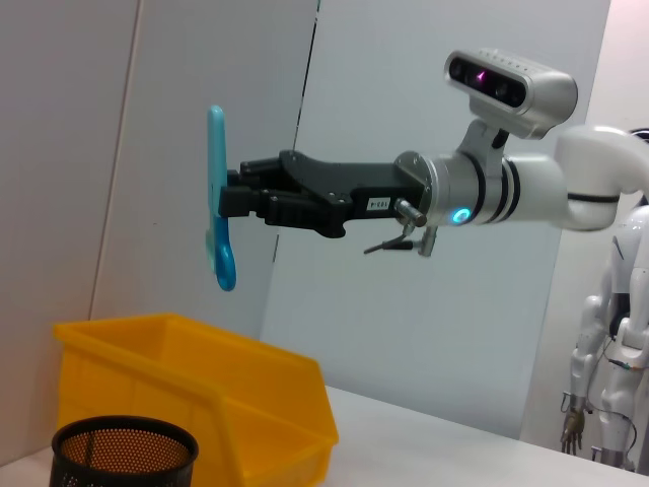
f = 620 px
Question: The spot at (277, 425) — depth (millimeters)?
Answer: roughly 565 mm

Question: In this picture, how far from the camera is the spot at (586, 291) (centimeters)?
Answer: roughly 246.1 cm

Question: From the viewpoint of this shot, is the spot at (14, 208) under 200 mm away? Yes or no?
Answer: no

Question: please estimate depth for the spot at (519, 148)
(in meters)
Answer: roughly 0.848 m

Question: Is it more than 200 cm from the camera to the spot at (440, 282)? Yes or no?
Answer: no

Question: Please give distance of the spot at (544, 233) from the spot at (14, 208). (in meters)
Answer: roughly 0.650 m

